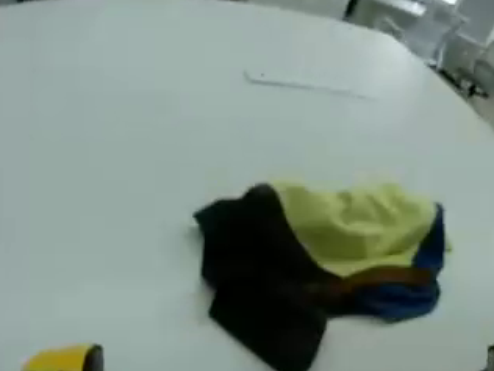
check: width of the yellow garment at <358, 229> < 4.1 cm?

no

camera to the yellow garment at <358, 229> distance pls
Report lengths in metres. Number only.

0.335

